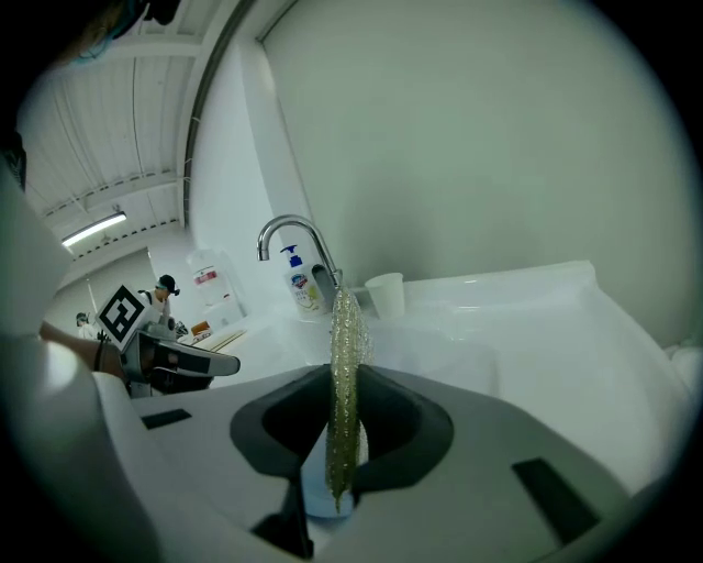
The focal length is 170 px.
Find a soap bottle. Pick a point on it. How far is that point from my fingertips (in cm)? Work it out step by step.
Where the fingertips would meet: at (338, 360), depth ≈ 10.7 cm
Soap bottle: at (299, 278), depth ≈ 40.9 cm
Forward = object depth − fingertip depth = 40.9 − 10.7 = 30.2 cm
Right of the fingertips ≈ -11.9 cm
Down from the fingertips ≈ -6.3 cm
Straight-line distance = √(forward² + right² + down²) = √(30.2² + (-11.9)² + (-6.3)²) = 33.1 cm
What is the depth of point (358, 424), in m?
0.09
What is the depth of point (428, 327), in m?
0.25
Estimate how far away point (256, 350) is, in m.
0.48
